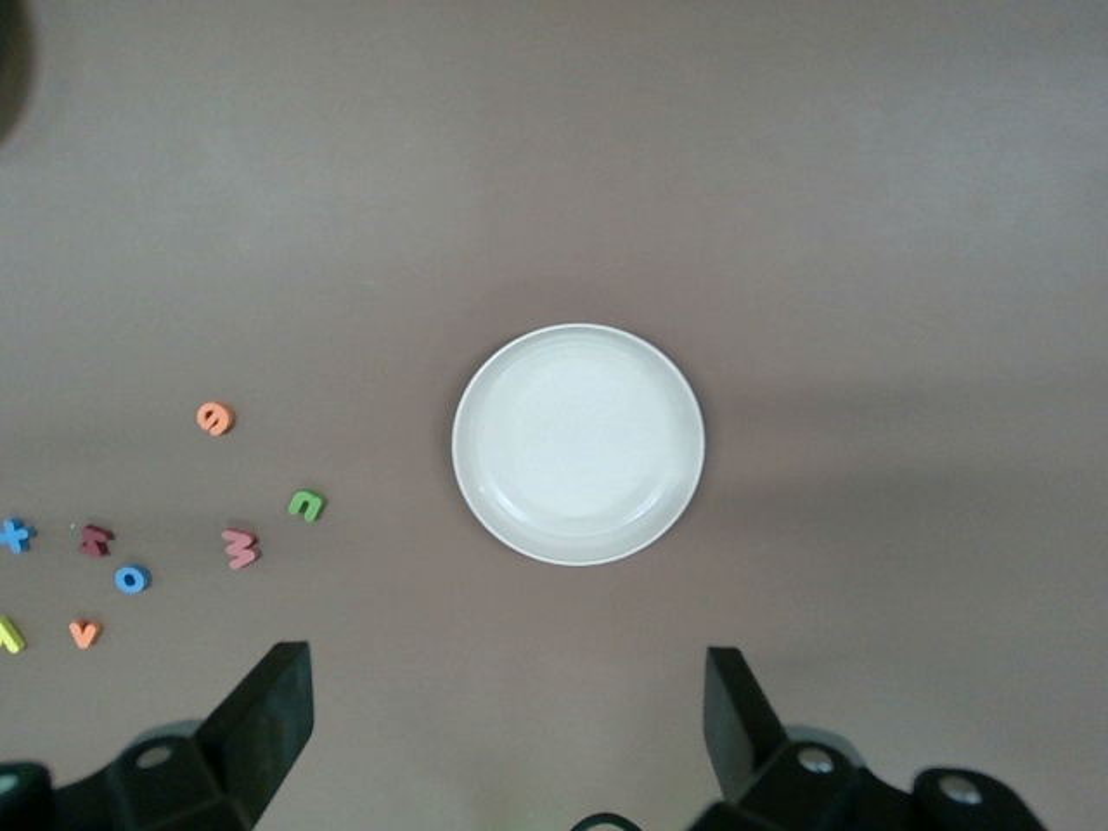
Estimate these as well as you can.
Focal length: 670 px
Does a 42 cm opening suffice to grasp the beige plate across its width? True or false?
true

Say the depth of the beige plate.
From the lens, the beige plate is about 55.1 cm away.

